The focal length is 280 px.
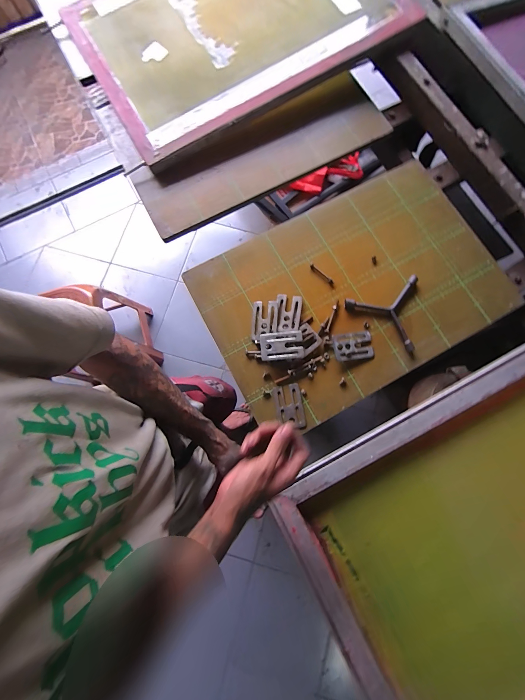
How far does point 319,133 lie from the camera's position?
0.62 meters

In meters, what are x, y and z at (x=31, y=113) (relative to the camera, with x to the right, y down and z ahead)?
(-1.360, -1.414, 1.745)

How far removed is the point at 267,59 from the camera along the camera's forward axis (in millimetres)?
613

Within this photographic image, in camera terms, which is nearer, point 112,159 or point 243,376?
point 243,376

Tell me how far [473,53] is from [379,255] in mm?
496

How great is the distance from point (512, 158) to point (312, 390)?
2.364ft

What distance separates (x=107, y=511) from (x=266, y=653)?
1.88 metres

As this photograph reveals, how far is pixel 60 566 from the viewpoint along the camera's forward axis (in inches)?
8.74

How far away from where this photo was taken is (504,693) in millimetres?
428

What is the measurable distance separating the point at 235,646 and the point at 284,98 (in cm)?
243.2

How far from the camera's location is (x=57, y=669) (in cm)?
20.4

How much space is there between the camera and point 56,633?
0.20 m

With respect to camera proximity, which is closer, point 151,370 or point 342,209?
point 151,370

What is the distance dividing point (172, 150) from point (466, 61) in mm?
686

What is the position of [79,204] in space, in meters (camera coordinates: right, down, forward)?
(-0.989, -0.803, 1.603)

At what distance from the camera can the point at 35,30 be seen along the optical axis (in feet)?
5.68

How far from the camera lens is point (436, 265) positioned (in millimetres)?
552

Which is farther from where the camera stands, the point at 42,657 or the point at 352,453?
the point at 352,453

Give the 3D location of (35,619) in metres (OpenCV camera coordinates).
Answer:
(-0.140, 0.167, 0.194)

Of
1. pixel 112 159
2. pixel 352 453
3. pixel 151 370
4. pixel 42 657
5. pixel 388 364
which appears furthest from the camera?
pixel 112 159

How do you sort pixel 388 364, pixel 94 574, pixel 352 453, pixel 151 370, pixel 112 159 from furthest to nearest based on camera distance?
pixel 112 159
pixel 388 364
pixel 352 453
pixel 151 370
pixel 94 574

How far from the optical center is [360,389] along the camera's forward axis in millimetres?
526

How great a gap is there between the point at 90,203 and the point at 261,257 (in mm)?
1510
